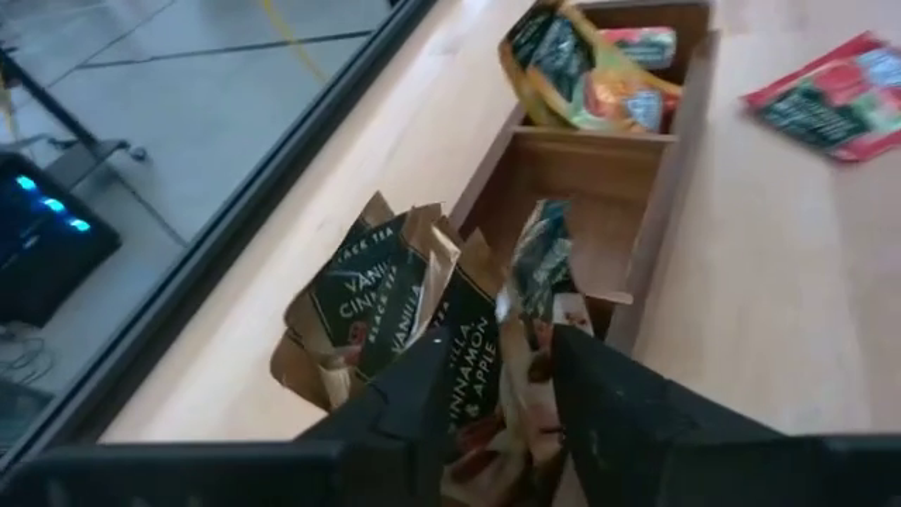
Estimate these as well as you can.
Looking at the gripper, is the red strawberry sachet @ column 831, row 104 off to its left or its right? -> right
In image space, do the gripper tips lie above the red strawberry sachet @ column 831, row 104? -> no
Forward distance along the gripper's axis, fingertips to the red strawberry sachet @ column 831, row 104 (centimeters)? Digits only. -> 13.5
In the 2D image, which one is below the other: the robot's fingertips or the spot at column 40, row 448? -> the spot at column 40, row 448
